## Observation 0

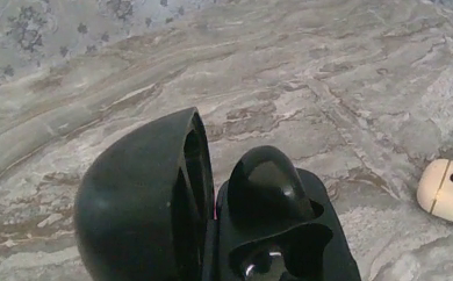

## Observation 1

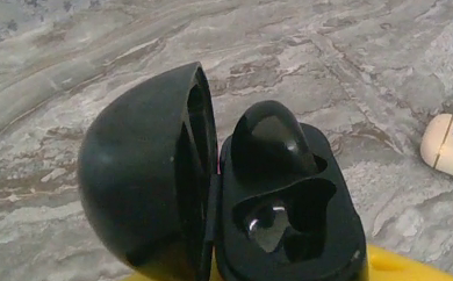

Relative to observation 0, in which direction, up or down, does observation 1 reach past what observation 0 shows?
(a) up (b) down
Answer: b
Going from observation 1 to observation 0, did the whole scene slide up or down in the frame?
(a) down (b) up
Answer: a
